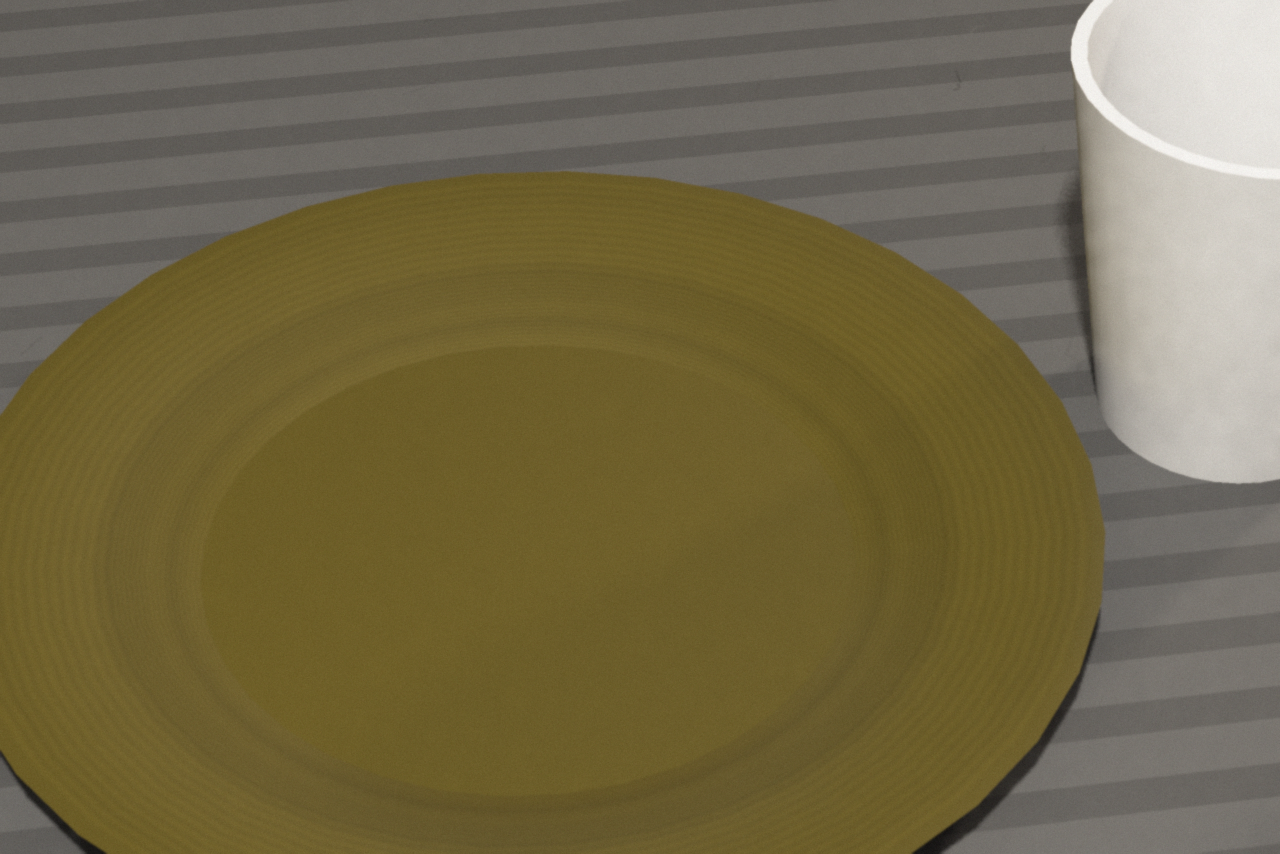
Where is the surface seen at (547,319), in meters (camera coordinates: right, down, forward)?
(-0.019, -0.023, 0.687)

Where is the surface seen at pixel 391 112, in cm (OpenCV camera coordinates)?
(-5.7, -7.2, 75.4)

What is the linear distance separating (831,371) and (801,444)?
0.02 m

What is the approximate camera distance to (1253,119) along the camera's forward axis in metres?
0.66

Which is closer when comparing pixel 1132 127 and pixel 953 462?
pixel 1132 127

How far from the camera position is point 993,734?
1.921ft

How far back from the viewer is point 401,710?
605 millimetres

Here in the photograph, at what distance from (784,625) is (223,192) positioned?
0.19 meters

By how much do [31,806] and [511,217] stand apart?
17.8 centimetres

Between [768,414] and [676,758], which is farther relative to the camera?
[768,414]

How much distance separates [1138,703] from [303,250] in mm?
206

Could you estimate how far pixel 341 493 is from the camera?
0.65m

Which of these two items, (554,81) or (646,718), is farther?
(554,81)

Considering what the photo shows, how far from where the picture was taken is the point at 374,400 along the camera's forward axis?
0.67 m

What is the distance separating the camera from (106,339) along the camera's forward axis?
672 mm

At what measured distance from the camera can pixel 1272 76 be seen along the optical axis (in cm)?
65.8

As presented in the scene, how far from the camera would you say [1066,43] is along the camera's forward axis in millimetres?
772

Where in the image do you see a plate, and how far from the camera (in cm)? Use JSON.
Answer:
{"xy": [537, 536], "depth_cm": 64.0}
